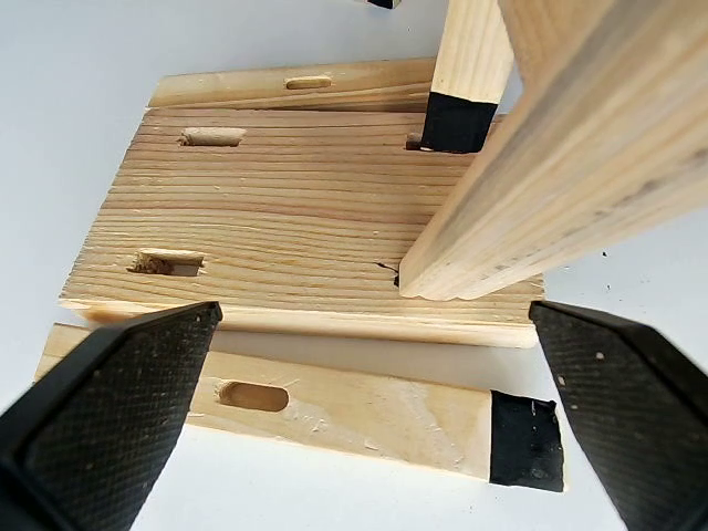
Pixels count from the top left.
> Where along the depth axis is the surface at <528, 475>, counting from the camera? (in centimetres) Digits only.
13.1
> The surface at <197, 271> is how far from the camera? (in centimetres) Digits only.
16.6
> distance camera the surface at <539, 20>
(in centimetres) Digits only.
6.0
